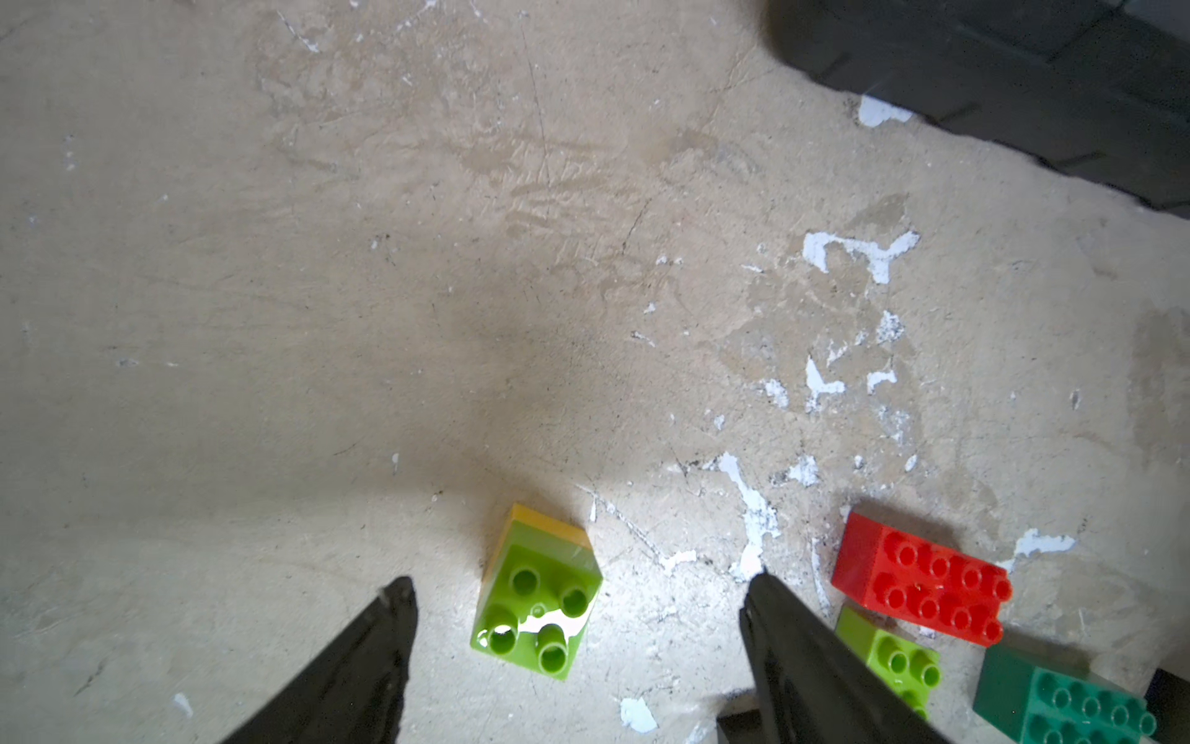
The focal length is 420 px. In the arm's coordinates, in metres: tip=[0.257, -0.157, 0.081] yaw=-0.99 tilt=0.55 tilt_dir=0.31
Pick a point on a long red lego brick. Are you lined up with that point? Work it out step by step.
Long red lego brick: at (907, 577)
Spot straight below the gripper: (567, 528)
Error right in the picture ~ 0.138 m
Error up in the picture ~ -0.026 m
Picture right, in the arm's axes = (cos(yaw), sin(yaw)) = (cos(-0.99), sin(-0.99)) = (0.549, -0.836)
Picture up, in the arm's axes = (-sin(yaw), cos(yaw)) = (0.836, 0.549)
Move = error right * picture right + error up * picture up = 0.138 * (0.549, -0.836) + (-0.026) * (0.836, 0.549) = (0.054, -0.130) m
Target = tip + move = (0.257, -0.157) + (0.054, -0.130) = (0.311, -0.287) m
Distance to move = sqrt(0.054**2 + (-0.130)**2) = 0.141 m
Lined up (within 0.02 m)? 0.141 >= 0.02, so no
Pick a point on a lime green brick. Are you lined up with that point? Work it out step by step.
Lime green brick: at (894, 657)
Spot straight below the gripper: (567, 528)
Error right in the picture ~ 0.130 m
Error up in the picture ~ -0.055 m
Picture right, in the arm's axes = (cos(yaw), sin(yaw)) = (cos(-0.99), sin(-0.99)) = (0.549, -0.836)
Picture up, in the arm's axes = (-sin(yaw), cos(yaw)) = (0.836, 0.549)
Move = error right * picture right + error up * picture up = 0.130 * (0.549, -0.836) + (-0.055) * (0.836, 0.549) = (0.025, -0.139) m
Target = tip + move = (0.257, -0.157) + (0.025, -0.139) = (0.282, -0.296) m
Distance to move = sqrt(0.025**2 + (-0.139)**2) = 0.141 m
Lined up (within 0.02 m)? 0.141 >= 0.02, so no
